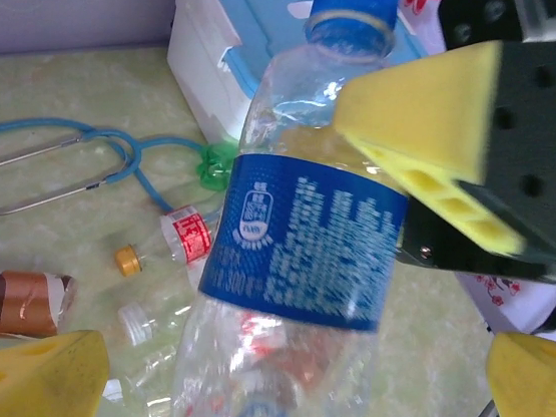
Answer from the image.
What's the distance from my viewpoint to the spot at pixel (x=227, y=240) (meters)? 0.109 meters
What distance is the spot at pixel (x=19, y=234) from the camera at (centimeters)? 41.1 centimeters
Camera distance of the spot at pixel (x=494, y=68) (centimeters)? 9.0 centimeters
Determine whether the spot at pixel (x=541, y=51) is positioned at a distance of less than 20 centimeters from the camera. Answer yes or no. Yes
